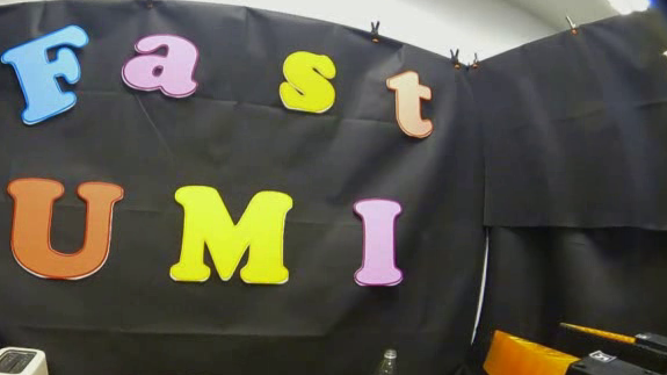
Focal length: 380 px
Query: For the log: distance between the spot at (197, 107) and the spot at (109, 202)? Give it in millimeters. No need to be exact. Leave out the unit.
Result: 377
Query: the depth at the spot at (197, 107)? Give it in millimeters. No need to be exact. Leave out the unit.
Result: 942
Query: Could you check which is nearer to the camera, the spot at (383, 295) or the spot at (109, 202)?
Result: spot at (109, 202)
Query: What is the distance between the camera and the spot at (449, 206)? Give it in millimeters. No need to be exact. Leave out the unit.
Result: 1173
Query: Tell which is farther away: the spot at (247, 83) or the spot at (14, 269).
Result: spot at (247, 83)
